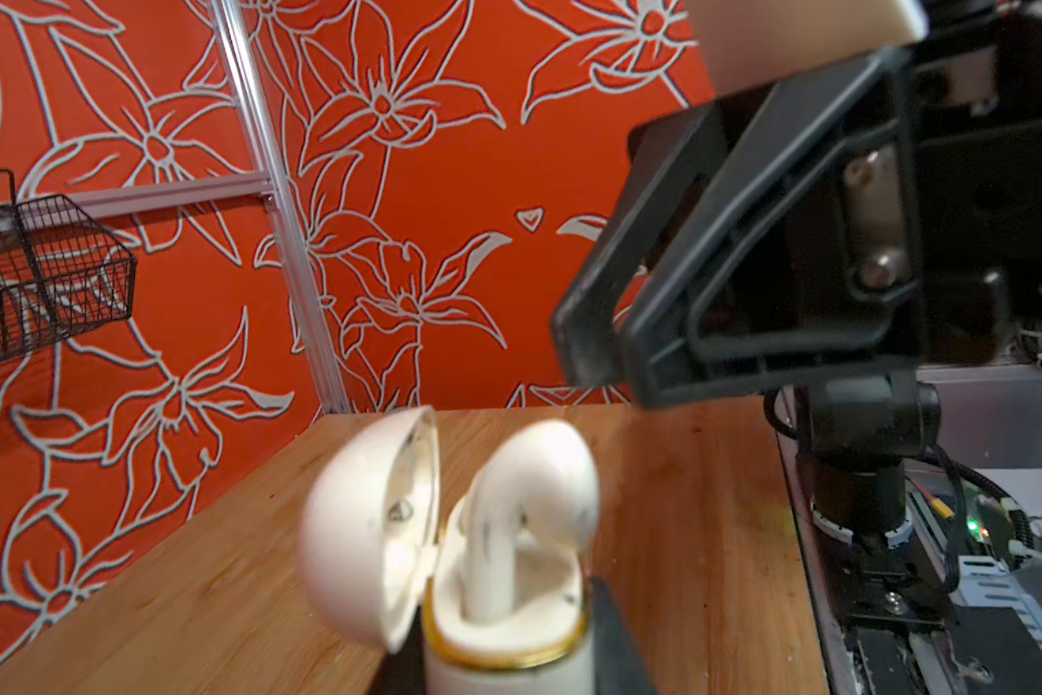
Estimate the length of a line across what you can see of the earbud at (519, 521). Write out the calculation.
Physical size: about 1.7 cm
Edges: (464, 520), (596, 523)
Size in pixels = sqrt((596 - 464)^2 + (523 - 520)^2) = 132 px
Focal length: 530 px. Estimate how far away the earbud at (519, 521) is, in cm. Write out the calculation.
Depth = focal length * physical size / size in pixels = 530 * 1.7 / 132 = 6.8 cm
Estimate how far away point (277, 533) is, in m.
0.619
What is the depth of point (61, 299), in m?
0.581
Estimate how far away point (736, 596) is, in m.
0.400
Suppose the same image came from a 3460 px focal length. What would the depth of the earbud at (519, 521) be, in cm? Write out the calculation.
Depth = focal length * physical size / size in pixels = 3460 * 1.7 / 132 = 44.6 cm
